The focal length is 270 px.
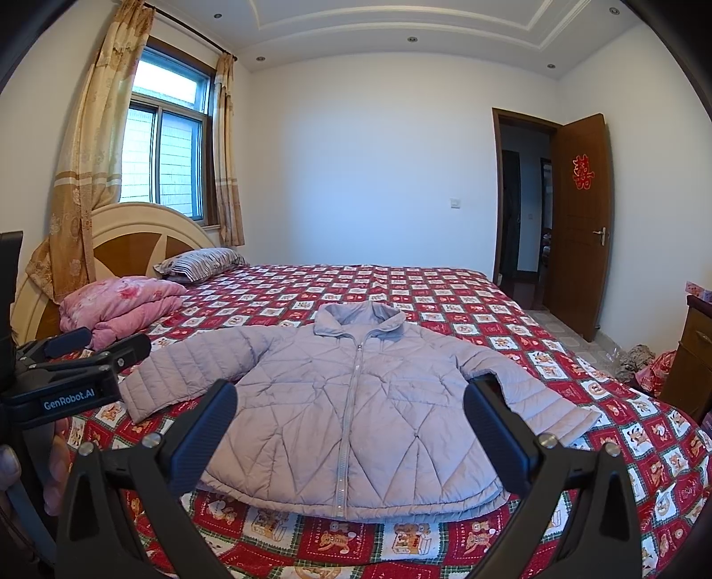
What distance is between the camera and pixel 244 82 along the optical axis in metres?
1.820

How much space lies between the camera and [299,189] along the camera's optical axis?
2.212m

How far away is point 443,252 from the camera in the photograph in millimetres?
2272

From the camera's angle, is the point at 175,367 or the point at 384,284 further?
the point at 384,284

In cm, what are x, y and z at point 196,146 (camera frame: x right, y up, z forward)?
(-120.4, 127.3, 167.3)

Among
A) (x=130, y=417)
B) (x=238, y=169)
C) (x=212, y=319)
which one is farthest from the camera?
(x=238, y=169)

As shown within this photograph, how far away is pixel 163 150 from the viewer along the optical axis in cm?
135.5

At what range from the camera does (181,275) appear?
4.288ft

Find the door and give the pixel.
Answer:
[579, 214]

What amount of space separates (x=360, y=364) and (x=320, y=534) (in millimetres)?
348

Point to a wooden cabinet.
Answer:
(690, 356)

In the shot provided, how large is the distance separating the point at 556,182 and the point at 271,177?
9.075 feet

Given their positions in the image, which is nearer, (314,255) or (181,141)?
(181,141)

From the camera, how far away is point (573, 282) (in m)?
1.847

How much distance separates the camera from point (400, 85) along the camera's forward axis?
1.807 m

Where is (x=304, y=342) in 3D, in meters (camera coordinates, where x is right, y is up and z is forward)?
(-0.101, -0.084, 0.630)

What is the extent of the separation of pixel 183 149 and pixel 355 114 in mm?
1458

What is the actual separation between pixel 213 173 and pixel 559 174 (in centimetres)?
314.3

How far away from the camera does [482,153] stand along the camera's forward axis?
193.3 cm
